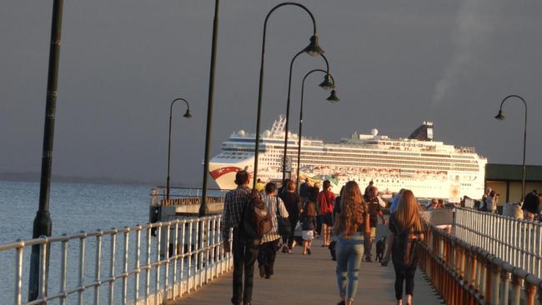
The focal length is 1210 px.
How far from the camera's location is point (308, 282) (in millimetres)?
20938

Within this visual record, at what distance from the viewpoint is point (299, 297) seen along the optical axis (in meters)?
17.8

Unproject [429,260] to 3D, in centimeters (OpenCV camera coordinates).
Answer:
(295, 201, 2258)

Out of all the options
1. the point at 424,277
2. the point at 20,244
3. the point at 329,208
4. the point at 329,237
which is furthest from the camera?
the point at 329,237

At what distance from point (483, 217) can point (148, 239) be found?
58.9 feet

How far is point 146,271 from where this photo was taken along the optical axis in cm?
1547

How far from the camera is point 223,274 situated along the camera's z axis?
74.0 ft

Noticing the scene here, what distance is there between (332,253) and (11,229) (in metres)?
49.8

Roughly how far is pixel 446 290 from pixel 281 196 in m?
9.21

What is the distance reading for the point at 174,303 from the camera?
1662 cm

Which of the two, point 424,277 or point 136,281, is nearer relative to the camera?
point 136,281

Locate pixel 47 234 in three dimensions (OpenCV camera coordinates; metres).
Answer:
(-2.36, 0.87, 12.83)

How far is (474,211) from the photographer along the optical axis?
116 ft

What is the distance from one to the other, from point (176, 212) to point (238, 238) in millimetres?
44263

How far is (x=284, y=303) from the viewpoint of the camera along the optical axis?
55.1 feet

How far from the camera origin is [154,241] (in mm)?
67250

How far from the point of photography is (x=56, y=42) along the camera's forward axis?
516 inches

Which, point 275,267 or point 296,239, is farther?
point 296,239

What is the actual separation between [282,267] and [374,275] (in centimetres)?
206

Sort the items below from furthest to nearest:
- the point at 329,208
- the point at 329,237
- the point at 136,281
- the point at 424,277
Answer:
1. the point at 329,237
2. the point at 329,208
3. the point at 424,277
4. the point at 136,281

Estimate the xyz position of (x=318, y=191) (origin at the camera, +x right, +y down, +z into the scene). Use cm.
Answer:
(121, 100, 3133)

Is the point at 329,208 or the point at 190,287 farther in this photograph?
the point at 329,208

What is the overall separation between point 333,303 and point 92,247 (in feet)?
116
